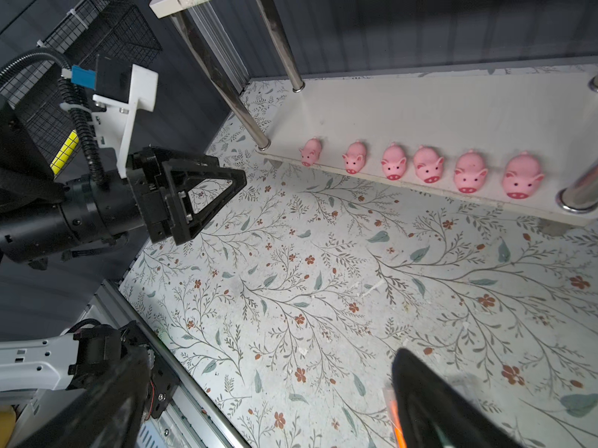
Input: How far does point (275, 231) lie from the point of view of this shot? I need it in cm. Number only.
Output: 51.1
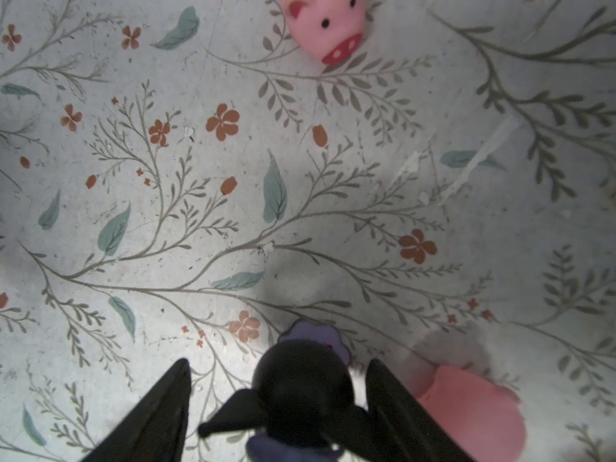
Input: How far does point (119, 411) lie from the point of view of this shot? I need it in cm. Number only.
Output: 14.1
